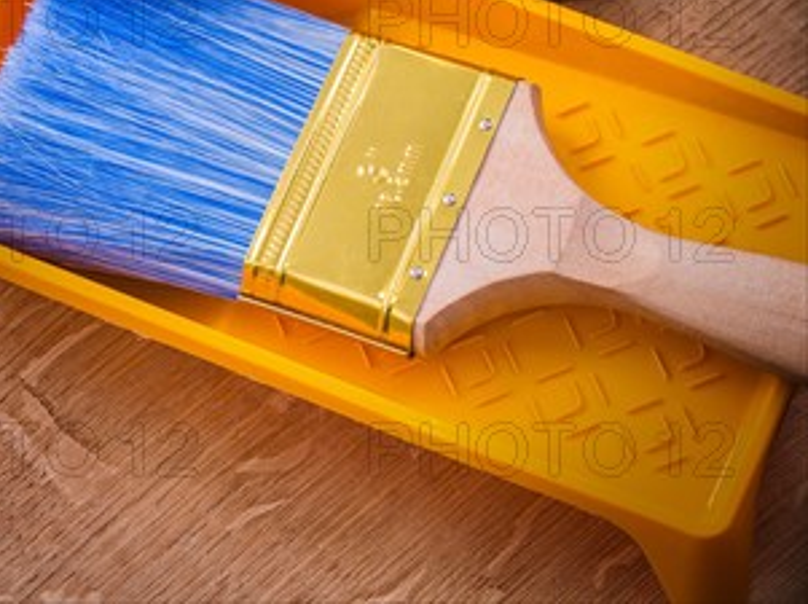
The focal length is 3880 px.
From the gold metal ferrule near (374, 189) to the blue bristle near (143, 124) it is 7 cm.
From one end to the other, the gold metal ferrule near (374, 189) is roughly 8 cm.
